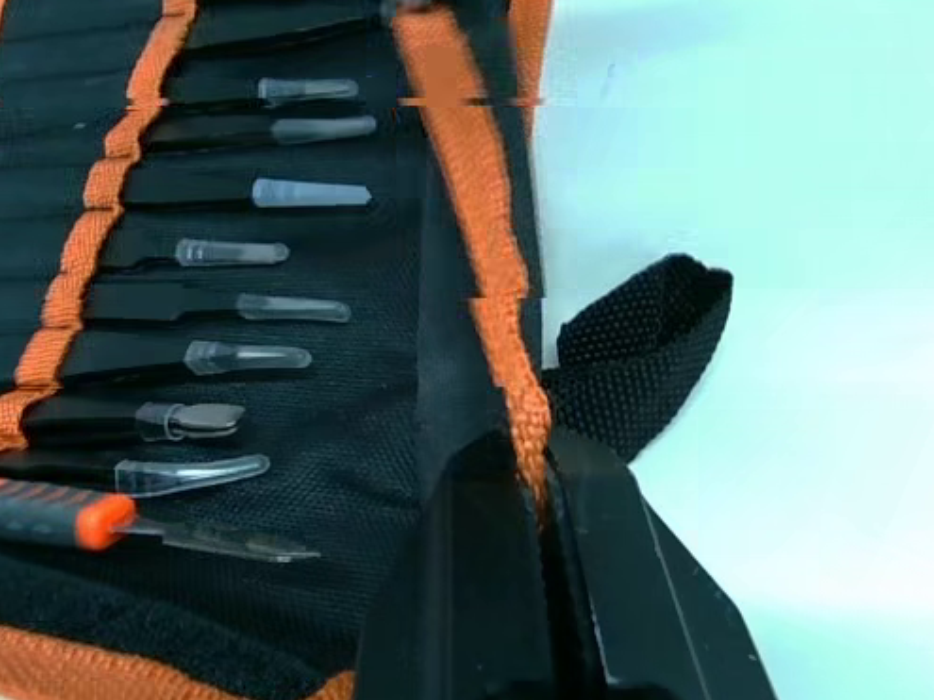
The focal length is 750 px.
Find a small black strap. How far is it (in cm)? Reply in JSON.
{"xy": [646, 351], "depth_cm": 11.7}
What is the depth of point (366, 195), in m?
0.15
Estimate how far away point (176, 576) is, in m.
0.12
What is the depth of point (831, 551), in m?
0.10
